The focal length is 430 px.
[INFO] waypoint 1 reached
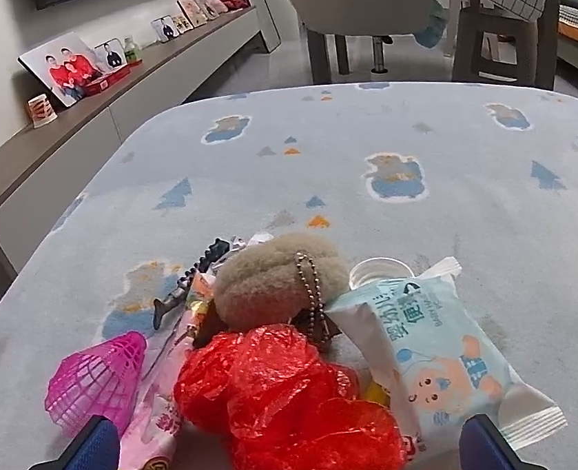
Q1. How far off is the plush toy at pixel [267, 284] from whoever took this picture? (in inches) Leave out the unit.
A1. 7.8

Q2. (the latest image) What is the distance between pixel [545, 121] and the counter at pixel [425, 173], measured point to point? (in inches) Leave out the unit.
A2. 9.6

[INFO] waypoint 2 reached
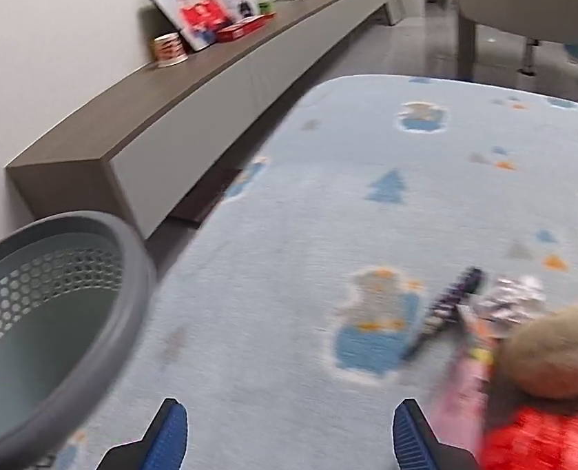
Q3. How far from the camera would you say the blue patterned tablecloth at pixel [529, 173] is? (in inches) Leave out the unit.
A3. 14.0

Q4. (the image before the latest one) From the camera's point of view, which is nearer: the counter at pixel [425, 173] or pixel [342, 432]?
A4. pixel [342, 432]

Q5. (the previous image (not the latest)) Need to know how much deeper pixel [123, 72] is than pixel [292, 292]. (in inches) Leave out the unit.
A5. 42.8

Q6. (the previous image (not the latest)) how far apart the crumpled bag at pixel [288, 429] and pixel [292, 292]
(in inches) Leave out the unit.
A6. 2.8

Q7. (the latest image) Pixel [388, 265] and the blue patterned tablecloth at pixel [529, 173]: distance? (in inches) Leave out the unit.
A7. 7.6

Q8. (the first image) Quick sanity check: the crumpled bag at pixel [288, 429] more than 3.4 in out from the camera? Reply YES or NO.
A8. YES

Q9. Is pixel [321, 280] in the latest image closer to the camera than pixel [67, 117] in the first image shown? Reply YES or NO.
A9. YES

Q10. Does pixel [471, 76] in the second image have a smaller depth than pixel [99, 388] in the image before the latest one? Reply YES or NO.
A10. NO

